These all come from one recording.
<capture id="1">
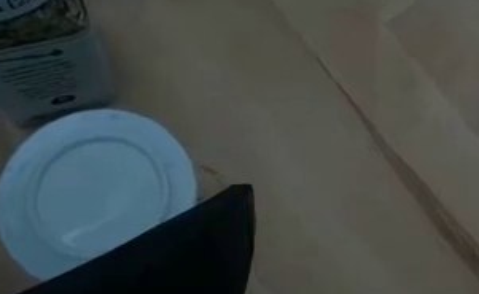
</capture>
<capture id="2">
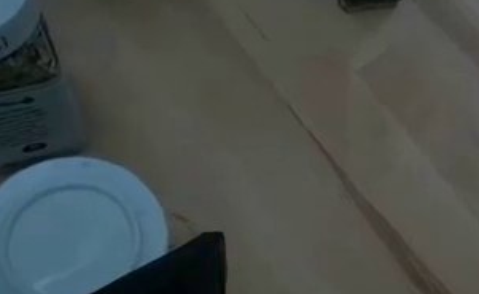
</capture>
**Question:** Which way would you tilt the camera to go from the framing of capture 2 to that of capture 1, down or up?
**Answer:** down

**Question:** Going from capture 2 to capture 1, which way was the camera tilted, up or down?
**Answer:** down

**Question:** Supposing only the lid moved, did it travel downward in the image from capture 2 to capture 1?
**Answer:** no

